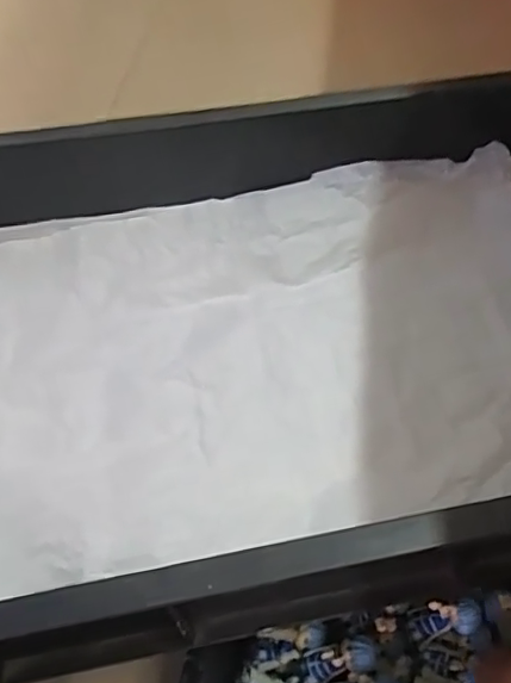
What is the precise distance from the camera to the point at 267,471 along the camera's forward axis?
19.44 inches

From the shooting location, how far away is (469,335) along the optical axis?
1.841ft

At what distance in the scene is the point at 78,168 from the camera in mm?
599

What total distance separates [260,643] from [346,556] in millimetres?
201

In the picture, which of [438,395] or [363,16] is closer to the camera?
[438,395]

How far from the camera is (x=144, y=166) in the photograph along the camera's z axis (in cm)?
60.8

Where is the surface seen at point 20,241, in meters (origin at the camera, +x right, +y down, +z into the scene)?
(-0.214, -0.089, 0.641)

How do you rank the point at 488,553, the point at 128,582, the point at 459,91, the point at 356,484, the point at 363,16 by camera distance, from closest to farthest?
the point at 128,582 → the point at 488,553 → the point at 356,484 → the point at 459,91 → the point at 363,16

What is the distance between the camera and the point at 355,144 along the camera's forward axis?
621 mm

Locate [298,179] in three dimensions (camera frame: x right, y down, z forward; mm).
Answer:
(43, -149, 634)

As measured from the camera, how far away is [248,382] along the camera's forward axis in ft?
1.779

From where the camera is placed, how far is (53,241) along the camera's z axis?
64.1cm

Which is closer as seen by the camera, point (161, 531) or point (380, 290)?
point (161, 531)

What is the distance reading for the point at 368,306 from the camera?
58.2 centimetres

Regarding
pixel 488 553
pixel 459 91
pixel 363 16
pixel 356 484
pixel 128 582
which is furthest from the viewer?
pixel 363 16

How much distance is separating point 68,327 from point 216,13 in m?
1.438

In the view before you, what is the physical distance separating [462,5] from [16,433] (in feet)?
4.518

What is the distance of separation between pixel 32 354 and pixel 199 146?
0.759 feet

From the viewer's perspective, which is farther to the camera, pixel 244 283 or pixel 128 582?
pixel 244 283

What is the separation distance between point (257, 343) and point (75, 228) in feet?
0.692

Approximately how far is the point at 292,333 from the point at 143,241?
0.558 ft

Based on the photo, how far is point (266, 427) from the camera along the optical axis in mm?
517

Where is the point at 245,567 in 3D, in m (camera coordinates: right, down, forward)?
(-0.004, 0.118, 0.335)
